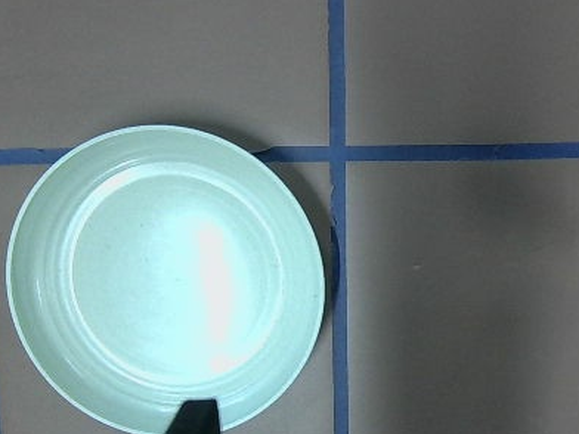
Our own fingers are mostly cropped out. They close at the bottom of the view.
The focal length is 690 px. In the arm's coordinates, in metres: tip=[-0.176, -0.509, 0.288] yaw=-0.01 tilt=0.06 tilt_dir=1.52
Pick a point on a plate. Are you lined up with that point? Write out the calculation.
Plate: pixel (166, 282)
Where the gripper would land: (404, 245)
Error right in the image: about -0.153 m
Error up in the image: about -0.022 m
Image right, in the arm's axes = (cos(yaw), sin(yaw)) = (cos(-0.01), sin(-0.01)) = (1.000, -0.010)
Image up, in the arm's axes = (-sin(yaw), cos(yaw)) = (0.010, 1.000)
Move = error right * image right + error up * image up = -0.153 * (1.000, -0.010) + (-0.022) * (0.010, 1.000) = (-0.153, -0.020) m
Goal = tip + move = (-0.176, -0.509) + (-0.153, -0.020) = (-0.329, -0.529) m
Distance to move = sqrt((-0.153)^2 + (-0.020)^2) = 0.154 m
Lined up (within 0.02 m)? 0.154 >= 0.02, so no
